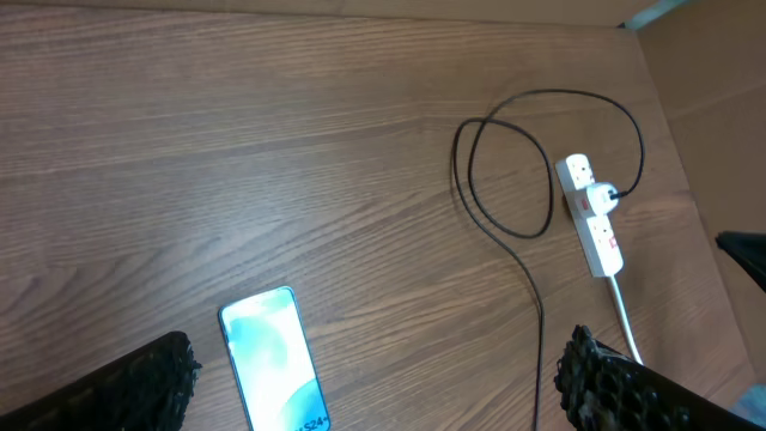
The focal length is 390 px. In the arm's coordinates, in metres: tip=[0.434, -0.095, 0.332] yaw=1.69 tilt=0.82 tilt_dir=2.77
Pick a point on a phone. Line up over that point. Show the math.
Phone: at (275, 372)
Where the gripper would land: (229, 321)
Offset right in the image ≈ 0.048 m
Offset up in the image ≈ -0.051 m
Image right, in the arm's axes = (cos(yaw), sin(yaw)) = (cos(1.69), sin(1.69)) = (-0.119, 0.993)
Image up, in the arm's axes = (-sin(yaw), cos(yaw)) = (-0.993, -0.119)
Move = offset right * image right + offset up * image up = 0.048 * (-0.119, 0.993) + (-0.051) * (-0.993, -0.119) = (0.045, 0.054) m
New position = tip + move = (0.434, -0.095) + (0.045, 0.054) = (0.479, -0.041) m
Length of the move = sqrt(0.045^2 + 0.054^2) = 0.070 m
Lined up already (within 0.02 m)? 0.070 >= 0.02, so no
